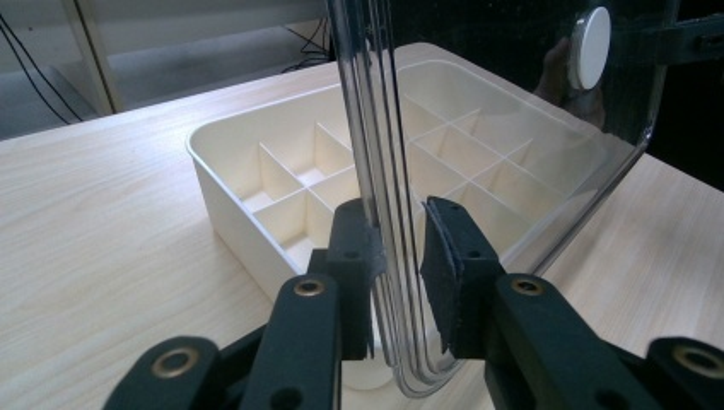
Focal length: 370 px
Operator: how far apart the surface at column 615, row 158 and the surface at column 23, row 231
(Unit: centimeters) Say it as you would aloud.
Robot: Forty-four centimetres.
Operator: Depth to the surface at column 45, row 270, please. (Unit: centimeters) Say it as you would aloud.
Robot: Twenty-four centimetres.
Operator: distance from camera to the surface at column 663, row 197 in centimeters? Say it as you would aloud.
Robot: Forty-two centimetres.
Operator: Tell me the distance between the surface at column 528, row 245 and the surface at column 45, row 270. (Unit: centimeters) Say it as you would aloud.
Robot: Thirty-one centimetres.
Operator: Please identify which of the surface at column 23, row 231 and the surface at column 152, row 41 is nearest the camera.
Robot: The surface at column 23, row 231.
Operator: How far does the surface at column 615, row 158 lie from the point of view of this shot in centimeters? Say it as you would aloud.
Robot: Twenty-eight centimetres.
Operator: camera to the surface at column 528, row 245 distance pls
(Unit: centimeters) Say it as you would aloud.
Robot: Twenty-one centimetres.
